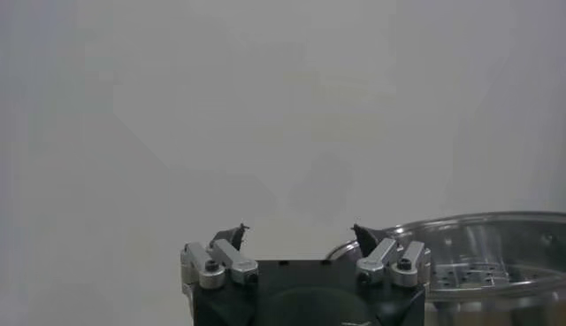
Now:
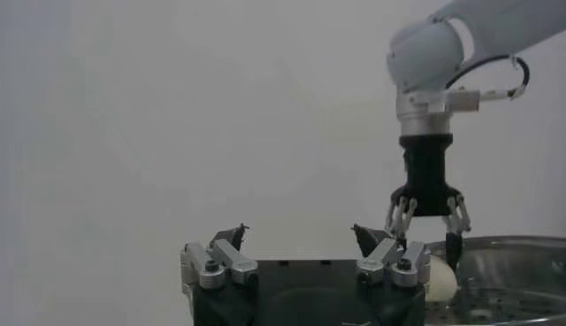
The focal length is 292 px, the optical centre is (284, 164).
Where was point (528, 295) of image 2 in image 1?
[517, 268]
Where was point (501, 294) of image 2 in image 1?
[491, 268]
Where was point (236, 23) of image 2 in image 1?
out of view
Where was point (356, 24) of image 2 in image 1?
[354, 0]
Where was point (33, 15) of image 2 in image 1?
out of view
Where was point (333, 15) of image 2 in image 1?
out of view
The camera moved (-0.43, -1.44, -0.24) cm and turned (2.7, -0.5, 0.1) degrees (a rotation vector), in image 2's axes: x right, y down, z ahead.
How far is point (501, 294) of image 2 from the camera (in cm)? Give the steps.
In image 1: (491, 268)
Lens distortion: small
Corrected for the turn = (491, 268) rotated by (-2.7, 0.5, -0.1) degrees = (499, 284)
Disparity in y = 284 − 294 = -10 px
Pixels from centre = 284 − 164 = 120 px
Depth = (focal length × move down − pixels from centre × move ahead) / disparity = (292 × (-1.44) − 120 × (-0.24)) / (-10) = (-420.48 − (-28.8)) / (-10) = -391.68 / (-10) = 39.2 cm
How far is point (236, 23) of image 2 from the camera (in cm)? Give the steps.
In image 1: out of view, so can't triangulate
Depth ≈ 58.3 cm
